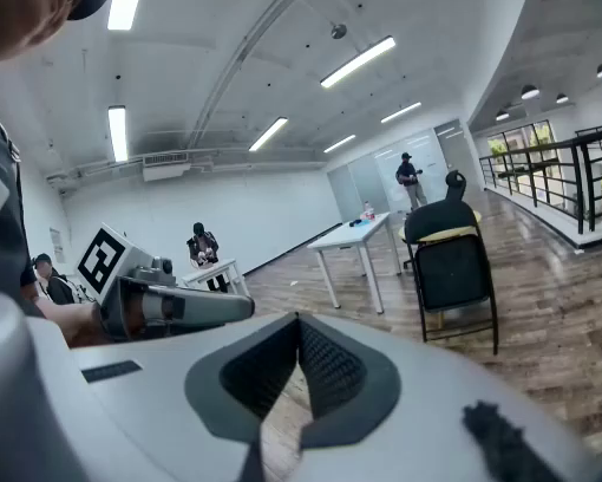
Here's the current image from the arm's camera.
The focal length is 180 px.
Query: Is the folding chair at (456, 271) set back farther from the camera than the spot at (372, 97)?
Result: no
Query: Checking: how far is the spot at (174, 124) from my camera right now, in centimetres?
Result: It's 256.9 centimetres away.
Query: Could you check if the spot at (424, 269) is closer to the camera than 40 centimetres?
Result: no
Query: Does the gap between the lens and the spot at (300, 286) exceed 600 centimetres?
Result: no
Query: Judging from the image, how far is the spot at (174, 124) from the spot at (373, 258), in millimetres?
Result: 4442 millimetres or so.
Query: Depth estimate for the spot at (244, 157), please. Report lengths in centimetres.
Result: About 450.6 centimetres from the camera.
